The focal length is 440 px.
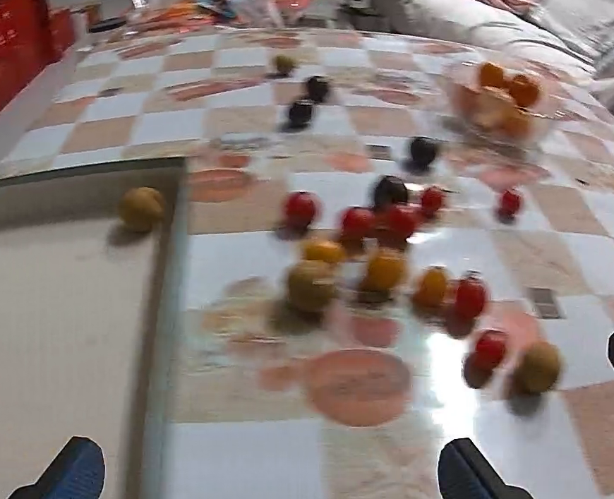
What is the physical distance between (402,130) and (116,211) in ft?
0.825

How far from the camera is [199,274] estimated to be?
23.3 centimetres

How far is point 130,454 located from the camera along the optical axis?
0.148 meters

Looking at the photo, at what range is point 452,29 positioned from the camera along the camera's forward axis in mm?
1507

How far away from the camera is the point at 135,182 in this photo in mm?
258

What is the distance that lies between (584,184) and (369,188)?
0.224 m

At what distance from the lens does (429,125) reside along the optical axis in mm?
394

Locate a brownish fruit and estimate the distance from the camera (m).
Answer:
(141, 208), 0.245 m

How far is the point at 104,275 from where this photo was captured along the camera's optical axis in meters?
0.223

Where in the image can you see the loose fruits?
(380, 261)

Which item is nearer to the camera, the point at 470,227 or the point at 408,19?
the point at 470,227

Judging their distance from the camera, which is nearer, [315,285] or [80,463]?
[80,463]

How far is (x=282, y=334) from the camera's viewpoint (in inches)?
8.14

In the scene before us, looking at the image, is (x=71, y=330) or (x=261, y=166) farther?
(x=261, y=166)

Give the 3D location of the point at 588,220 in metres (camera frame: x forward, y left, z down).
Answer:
(0.307, -0.233, -0.033)

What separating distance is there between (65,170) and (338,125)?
22.8 centimetres

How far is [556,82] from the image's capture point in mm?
580

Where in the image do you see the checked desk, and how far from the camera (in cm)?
(408, 473), 15.8 cm

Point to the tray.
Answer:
[164,332]

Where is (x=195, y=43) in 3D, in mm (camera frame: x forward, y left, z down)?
(546, 147, -292)

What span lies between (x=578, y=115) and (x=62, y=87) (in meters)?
0.664
